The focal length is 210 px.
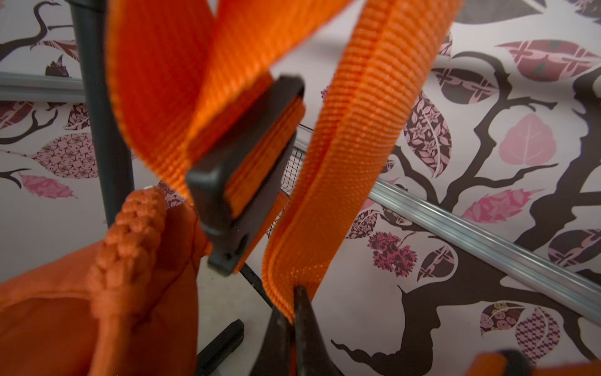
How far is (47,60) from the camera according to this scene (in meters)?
0.320

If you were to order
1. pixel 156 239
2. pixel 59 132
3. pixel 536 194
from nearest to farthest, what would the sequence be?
pixel 156 239 < pixel 536 194 < pixel 59 132

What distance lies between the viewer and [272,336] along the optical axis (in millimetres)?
68

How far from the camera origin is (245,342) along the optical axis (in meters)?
0.486

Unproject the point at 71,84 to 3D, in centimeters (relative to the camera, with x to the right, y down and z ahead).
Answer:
(-35.2, -14.3, 33.4)

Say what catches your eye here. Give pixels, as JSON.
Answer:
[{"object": "orange webbing strap", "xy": [351, 146]}]

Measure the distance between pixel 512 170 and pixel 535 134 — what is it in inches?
1.74

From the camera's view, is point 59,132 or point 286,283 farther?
point 59,132

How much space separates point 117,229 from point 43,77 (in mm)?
397

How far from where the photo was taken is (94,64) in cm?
13.3

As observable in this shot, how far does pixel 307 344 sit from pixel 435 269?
0.389m

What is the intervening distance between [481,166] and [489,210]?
0.060m

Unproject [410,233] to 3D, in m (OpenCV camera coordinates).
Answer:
(0.208, 0.086, 0.370)

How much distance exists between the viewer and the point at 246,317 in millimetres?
533

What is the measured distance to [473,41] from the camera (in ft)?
0.875

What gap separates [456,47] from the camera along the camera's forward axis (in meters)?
0.278

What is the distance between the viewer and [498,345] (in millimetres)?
322

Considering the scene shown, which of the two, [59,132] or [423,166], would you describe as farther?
[59,132]
